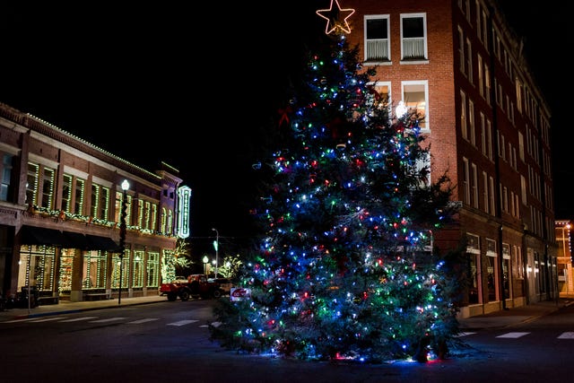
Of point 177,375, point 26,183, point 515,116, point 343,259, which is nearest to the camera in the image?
point 177,375

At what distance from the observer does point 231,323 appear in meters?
13.5

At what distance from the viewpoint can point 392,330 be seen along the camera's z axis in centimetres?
1196

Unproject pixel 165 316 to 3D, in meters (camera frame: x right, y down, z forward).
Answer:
(-5.43, 5.57, 26.64)

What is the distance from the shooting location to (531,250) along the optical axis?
47.7m

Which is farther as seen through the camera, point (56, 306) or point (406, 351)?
point (56, 306)

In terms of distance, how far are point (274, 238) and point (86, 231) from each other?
2811 cm

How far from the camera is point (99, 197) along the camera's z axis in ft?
131

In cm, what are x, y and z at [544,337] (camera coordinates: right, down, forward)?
(785, 445, 1816)

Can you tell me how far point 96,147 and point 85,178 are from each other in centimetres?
243

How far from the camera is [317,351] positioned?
12.4 m

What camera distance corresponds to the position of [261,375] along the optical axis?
10.5 metres

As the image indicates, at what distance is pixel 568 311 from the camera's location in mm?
34812

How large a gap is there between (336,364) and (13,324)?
49.8 feet

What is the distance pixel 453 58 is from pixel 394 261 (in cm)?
1812

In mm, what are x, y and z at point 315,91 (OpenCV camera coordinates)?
(637, -2245, 13453)

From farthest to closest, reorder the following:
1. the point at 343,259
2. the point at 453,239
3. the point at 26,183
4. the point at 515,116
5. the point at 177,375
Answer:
1. the point at 515,116
2. the point at 26,183
3. the point at 453,239
4. the point at 343,259
5. the point at 177,375

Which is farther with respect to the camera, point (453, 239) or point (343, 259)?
point (453, 239)

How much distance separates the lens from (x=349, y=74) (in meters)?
13.6

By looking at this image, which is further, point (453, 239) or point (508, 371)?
point (453, 239)

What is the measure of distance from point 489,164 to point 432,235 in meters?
22.1

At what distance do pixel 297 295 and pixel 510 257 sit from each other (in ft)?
97.0

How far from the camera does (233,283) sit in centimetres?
1385
